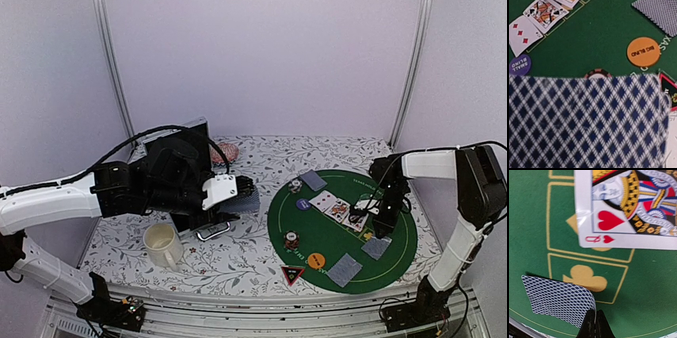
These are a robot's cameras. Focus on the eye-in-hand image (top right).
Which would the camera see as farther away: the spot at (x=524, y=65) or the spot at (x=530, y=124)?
The spot at (x=524, y=65)

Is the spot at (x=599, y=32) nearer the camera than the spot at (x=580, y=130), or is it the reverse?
The spot at (x=580, y=130)

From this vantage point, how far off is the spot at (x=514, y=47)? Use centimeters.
42.2 centimetres

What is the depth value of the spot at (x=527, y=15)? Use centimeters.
44.7 centimetres

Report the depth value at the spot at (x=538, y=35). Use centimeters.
41.6 centimetres

